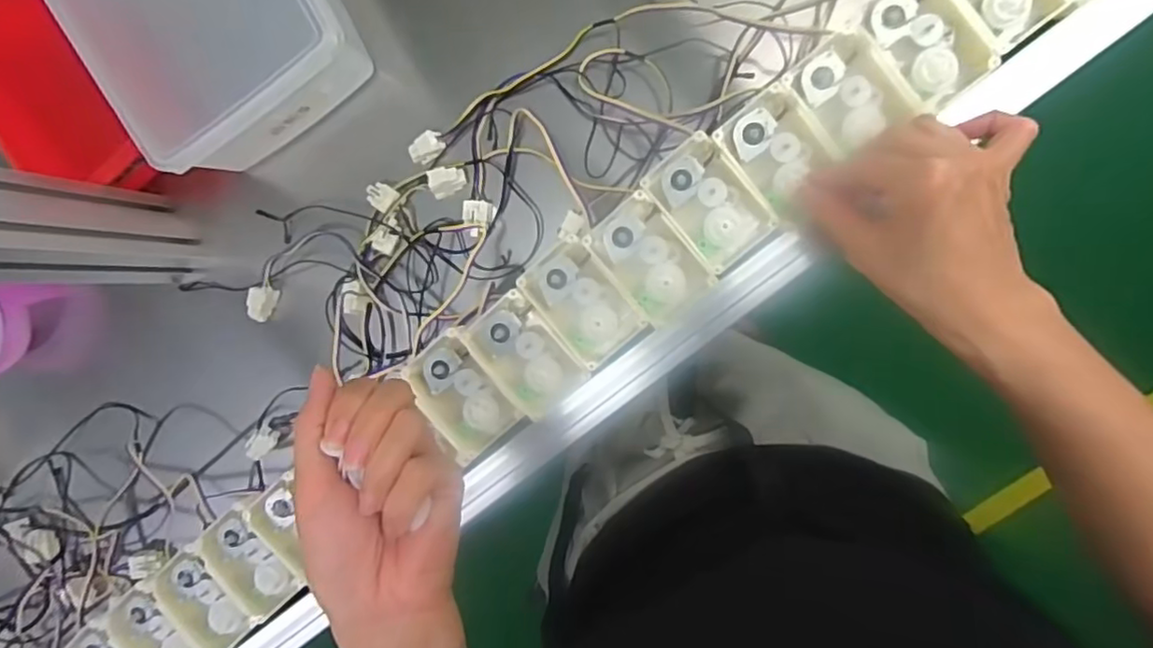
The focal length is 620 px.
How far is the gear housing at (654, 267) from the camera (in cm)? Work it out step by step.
Endpoints: (610, 213), (689, 306)
Actual span ~ 7.9 cm
Apparent span = sqrt((689 - 610)**2 + (306 - 213)**2) = 122 px
Distance = focal length * actual span / apparent span = 620 * 7.9 / 122 = 40.1 cm
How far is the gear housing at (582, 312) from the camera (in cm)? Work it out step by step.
Endpoints: (543, 257), (620, 349)
Actual span ~ 7.8 cm
Apparent span = sqrt((620 - 543)**2 + (349 - 257)**2) = 120 px
Distance = focal length * actual span / apparent span = 620 * 7.8 / 120 = 40.3 cm
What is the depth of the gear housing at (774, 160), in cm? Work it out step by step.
Endpoints: (722, 125), (800, 217)
Actual span ~ 7.6 cm
Apparent span = sqrt((800 - 722)**2 + (217 - 125)**2) = 121 px
Distance = focal length * actual span / apparent span = 620 * 7.6 / 121 = 38.9 cm
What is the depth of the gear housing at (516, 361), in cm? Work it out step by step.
Endpoints: (487, 310), (562, 401)
Actual span ~ 7.8 cm
Apparent span = sqrt((562 - 487)**2 + (401 - 310)**2) = 118 px
Distance = focal length * actual span / apparent span = 620 * 7.8 / 118 = 41.0 cm
